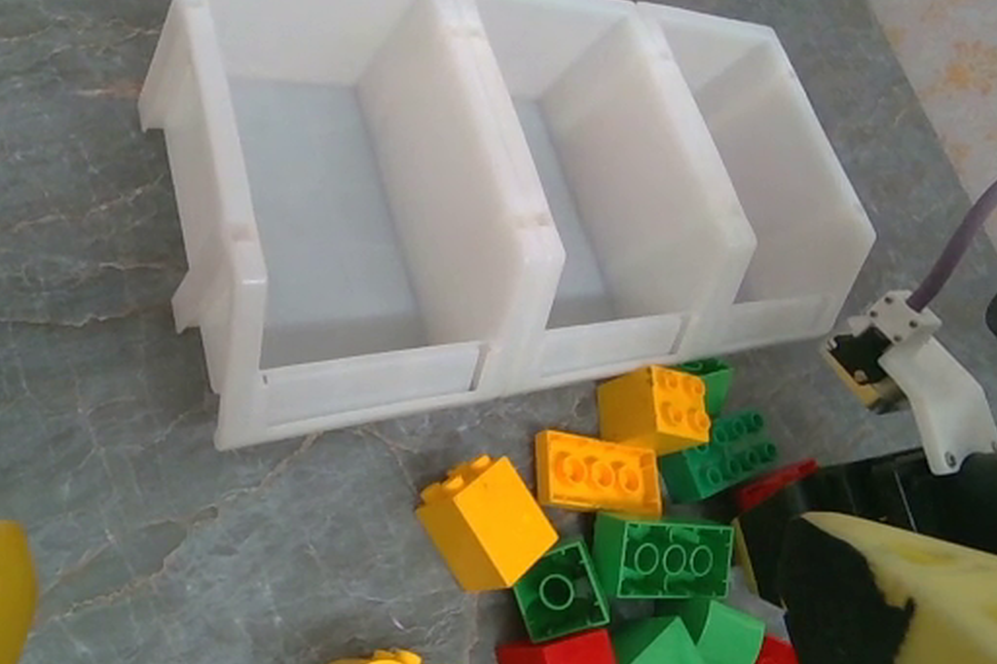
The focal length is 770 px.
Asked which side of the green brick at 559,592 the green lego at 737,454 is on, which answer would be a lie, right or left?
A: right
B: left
B
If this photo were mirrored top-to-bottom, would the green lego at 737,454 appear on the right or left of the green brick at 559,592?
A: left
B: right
B
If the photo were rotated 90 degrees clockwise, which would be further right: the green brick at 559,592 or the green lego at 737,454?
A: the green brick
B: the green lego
B
